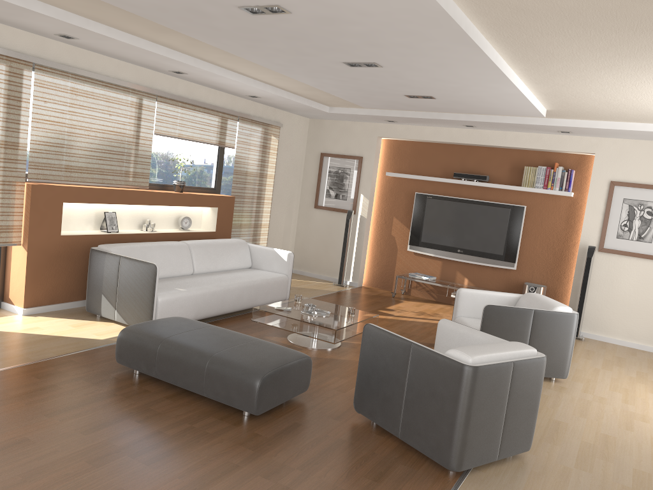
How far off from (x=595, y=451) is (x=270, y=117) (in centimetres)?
603

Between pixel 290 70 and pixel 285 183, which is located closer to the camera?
pixel 290 70

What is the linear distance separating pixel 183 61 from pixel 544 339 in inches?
167

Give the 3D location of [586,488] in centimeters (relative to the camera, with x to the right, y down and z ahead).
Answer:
(149, 139, 324)

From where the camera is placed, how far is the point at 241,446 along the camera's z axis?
3227 millimetres

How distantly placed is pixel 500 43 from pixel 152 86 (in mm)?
3935

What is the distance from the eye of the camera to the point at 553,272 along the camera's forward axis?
7593 mm

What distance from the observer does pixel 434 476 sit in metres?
3.16

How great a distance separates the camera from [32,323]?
4986mm

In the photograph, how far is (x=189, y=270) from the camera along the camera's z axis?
20.0 ft

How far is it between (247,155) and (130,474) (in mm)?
5537

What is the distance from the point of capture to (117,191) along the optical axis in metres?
5.88

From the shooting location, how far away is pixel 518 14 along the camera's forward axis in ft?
10.3

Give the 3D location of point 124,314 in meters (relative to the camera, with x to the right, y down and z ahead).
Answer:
(-1.83, 0.63, 5.12)

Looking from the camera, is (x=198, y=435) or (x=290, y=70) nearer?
(x=198, y=435)

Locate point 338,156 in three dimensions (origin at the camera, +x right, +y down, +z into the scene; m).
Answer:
(0.18, -1.38, 8.81)

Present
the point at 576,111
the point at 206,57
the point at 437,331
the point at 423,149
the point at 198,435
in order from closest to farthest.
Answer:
1. the point at 198,435
2. the point at 437,331
3. the point at 206,57
4. the point at 576,111
5. the point at 423,149

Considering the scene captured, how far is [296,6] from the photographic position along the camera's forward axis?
3.22 m

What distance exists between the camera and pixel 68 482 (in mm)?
2670

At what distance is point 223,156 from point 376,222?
2.60m

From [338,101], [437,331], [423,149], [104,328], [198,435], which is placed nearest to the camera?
[198,435]

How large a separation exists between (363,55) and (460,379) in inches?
97.5

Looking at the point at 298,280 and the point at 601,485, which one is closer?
the point at 601,485
